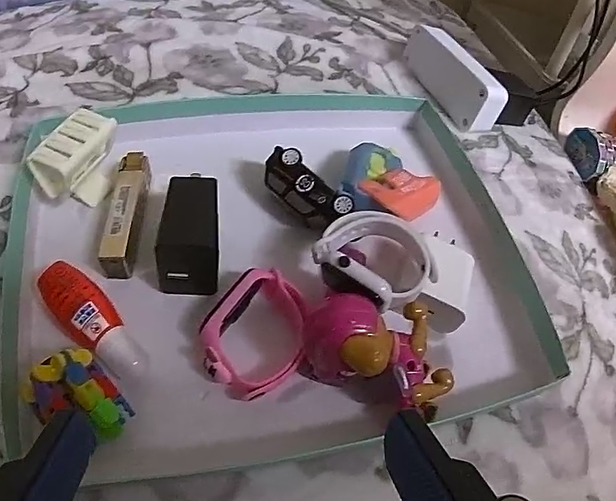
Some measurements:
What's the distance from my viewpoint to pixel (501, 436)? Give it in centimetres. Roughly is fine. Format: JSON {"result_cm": 23}
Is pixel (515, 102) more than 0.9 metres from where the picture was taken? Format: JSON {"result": false}
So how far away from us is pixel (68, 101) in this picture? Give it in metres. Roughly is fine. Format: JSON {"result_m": 0.32}
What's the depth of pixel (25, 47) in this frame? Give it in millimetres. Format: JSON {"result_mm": 355}
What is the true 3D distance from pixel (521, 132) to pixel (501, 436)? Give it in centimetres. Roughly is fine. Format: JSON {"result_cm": 30}
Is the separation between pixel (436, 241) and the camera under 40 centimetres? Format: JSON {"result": true}
